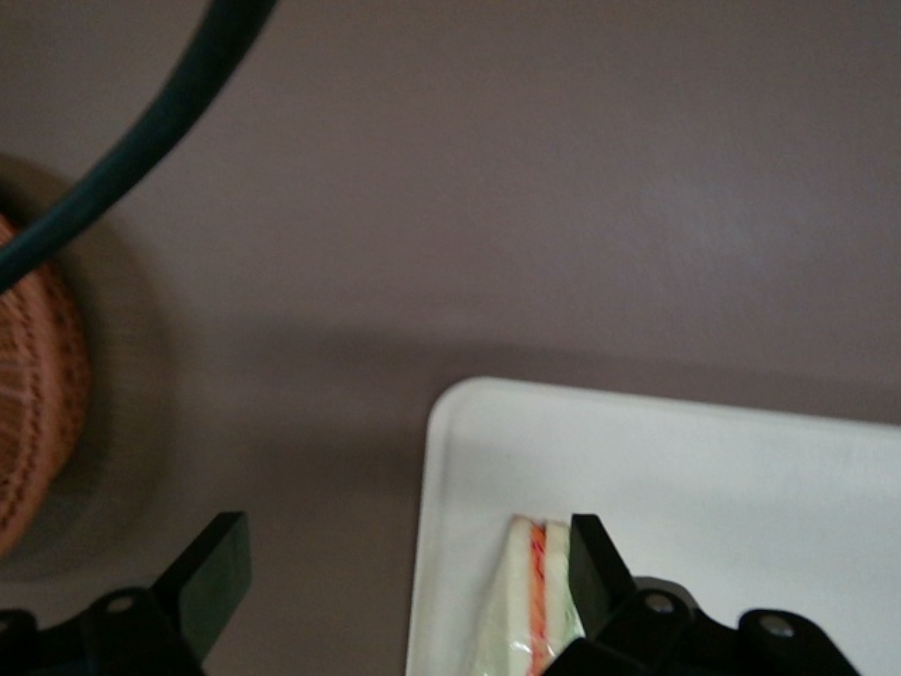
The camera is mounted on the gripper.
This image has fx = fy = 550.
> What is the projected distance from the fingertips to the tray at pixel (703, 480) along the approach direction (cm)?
Roughly 13.7 cm.
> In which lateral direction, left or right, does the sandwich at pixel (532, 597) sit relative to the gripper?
Right.
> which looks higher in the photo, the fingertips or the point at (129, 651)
The fingertips.
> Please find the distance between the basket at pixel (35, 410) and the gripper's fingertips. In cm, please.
Roughly 26.4 cm.
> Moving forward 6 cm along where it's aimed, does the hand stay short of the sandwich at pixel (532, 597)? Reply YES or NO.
YES.
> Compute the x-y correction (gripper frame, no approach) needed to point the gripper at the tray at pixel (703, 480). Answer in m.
Right 0.154 m, down 0.048 m.
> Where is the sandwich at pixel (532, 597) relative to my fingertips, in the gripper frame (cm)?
Right 5.6 cm, down 10.6 cm, forward 11.7 cm.
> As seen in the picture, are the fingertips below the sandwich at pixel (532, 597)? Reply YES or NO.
NO.
